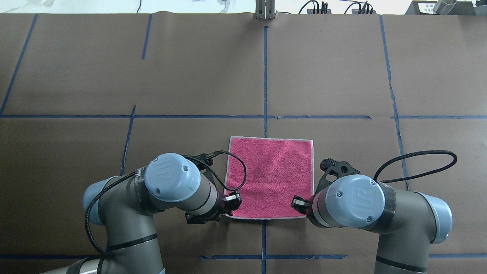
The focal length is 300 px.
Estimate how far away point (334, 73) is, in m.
0.96
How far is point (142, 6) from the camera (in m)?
1.19
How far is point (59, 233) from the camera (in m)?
0.77
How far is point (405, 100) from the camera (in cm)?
92.4
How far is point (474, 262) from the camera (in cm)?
75.8
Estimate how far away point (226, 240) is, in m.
0.77
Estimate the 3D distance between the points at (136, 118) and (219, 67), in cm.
30.1
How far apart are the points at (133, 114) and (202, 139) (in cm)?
22.8
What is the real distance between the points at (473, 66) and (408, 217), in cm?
79.7
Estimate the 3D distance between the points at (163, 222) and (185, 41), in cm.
59.4
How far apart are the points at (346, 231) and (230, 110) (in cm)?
48.0
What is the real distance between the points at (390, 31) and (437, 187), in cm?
55.1
